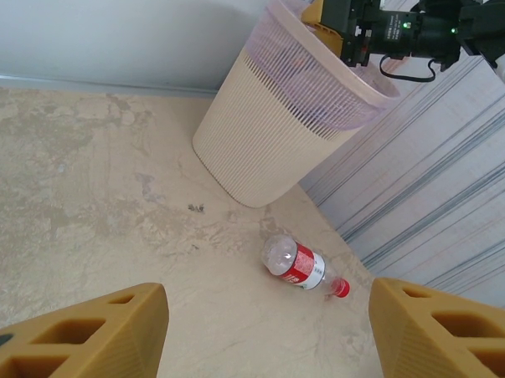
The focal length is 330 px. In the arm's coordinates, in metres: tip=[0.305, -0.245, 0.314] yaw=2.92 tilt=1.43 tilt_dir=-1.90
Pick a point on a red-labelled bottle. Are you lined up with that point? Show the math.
Red-labelled bottle: at (289, 260)
Where the gripper would land if lowered vertically: below the image
Error right in the image ≈ 0.205 m
Error up in the image ≈ 0.263 m
Image right, in the arm's axes = (cos(yaw), sin(yaw)) = (cos(2.92), sin(2.92)) = (-0.976, 0.220)
Image up, in the arm's axes = (-sin(yaw), cos(yaw)) = (-0.220, -0.976)
Move = error right × image right + error up × image up = 0.205 × (-0.976, 0.220) + 0.263 × (-0.220, -0.976) = (-0.258, -0.212) m
Goal = tip + move = (0.305, -0.245) + (-0.258, -0.212) = (0.047, -0.457) m
Distance to move = √((-0.258)² + (-0.212)²) = 0.334 m
Lined up (within 0.02 m)? 0.334 ≥ 0.02, so no
